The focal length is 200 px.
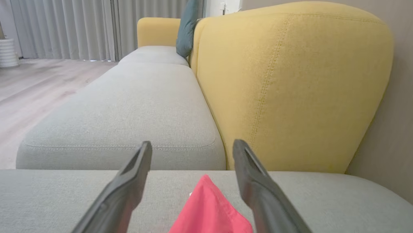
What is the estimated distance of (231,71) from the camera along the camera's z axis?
0.592m

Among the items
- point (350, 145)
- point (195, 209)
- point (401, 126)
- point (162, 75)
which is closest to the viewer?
point (195, 209)

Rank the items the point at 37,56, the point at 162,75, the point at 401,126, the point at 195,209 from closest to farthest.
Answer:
1. the point at 195,209
2. the point at 401,126
3. the point at 162,75
4. the point at 37,56

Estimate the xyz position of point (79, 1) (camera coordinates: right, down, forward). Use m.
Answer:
(-1.941, -1.762, 2.995)

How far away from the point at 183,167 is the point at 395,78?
52.3 centimetres

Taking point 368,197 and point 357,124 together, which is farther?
point 357,124

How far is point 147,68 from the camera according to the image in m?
1.189

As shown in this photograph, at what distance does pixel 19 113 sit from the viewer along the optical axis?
1.318 meters

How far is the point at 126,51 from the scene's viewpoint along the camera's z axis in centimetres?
337.0

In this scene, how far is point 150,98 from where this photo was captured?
2.372ft

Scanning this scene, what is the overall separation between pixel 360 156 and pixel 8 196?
73.9cm

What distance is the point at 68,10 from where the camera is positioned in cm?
300.0

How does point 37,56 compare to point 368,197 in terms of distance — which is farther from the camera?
point 37,56

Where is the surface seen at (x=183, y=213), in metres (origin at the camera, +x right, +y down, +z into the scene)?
(-0.027, 0.114, 0.227)

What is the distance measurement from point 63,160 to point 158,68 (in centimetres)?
88.1

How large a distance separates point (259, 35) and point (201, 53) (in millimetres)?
794

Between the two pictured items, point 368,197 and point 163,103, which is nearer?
point 368,197

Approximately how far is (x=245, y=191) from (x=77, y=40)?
12.994 feet

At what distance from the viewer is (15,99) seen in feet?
5.082

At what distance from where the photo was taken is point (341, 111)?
0.460 m

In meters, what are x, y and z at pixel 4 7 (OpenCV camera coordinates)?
(-2.937, -1.592, 2.677)

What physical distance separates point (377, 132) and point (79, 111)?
2.631 ft

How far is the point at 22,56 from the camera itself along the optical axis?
123.25 inches
